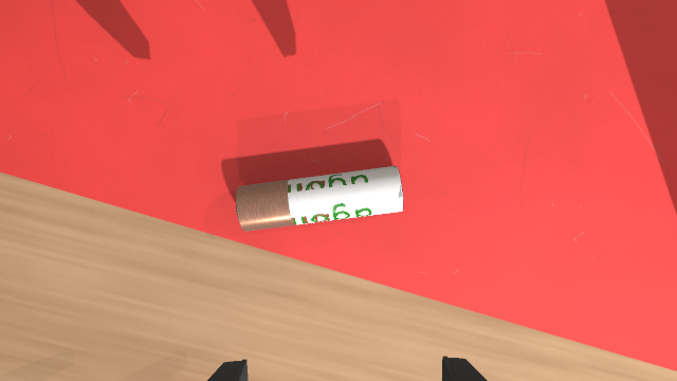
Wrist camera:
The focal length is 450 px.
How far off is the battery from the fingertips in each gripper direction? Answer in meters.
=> 0.007 metres left / 0.019 metres up / 0.056 metres forward
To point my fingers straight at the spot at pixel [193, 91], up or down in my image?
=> up
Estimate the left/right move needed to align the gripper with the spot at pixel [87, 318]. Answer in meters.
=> 0.091 metres left
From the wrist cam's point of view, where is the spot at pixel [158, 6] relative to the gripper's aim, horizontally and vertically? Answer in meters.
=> 0.055 metres left / 0.075 metres up
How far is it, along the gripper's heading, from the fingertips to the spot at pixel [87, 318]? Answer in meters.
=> 0.074 metres
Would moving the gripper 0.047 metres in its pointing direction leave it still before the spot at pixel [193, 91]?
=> yes
